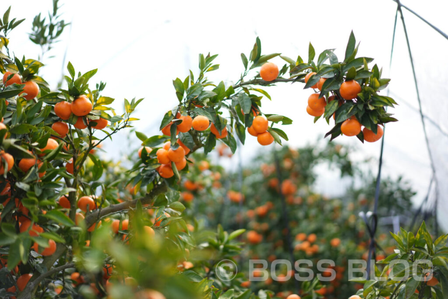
Before the grasp: does the black wire at 377,186 fit within a 0.02 metres grip aperture? Answer in JSON. -> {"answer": true}
What's the biggest dimension of the cluster of oranges at 347,95, in m? Answer in JSON. -> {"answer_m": 0.29}
is the tree branch at 124,205 thinner than 0.049 metres across
Answer in JSON. -> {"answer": true}
Length of the green leaf at 59,218, in m? Answer in JSON. -> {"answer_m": 0.07}
Give me the depth of the green leaf at 59,218. (in m) Answer in JSON. -> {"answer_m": 1.02}
